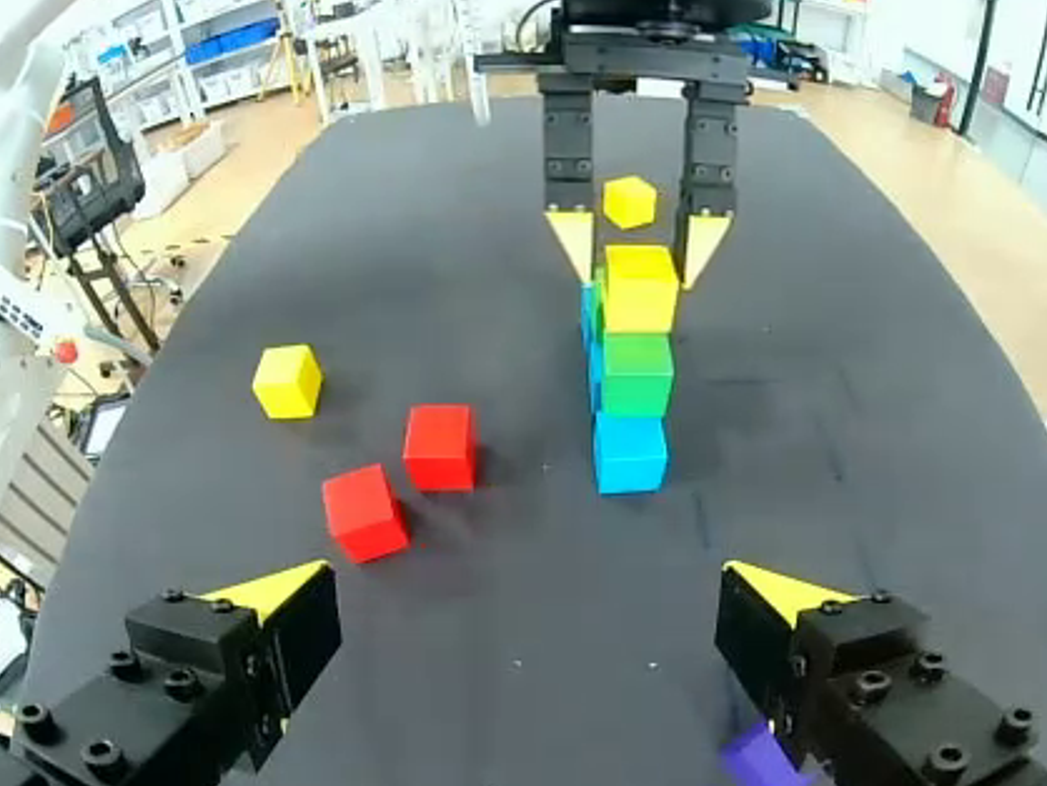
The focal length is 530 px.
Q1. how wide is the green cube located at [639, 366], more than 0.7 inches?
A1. Yep

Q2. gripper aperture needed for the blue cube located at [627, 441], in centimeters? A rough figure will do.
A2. 3

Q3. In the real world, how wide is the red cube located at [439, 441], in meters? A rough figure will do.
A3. 0.03

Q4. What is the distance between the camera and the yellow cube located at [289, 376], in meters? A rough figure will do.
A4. 0.27

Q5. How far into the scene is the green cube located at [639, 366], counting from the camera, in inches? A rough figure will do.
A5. 9

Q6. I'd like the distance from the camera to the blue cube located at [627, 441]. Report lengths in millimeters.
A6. 238

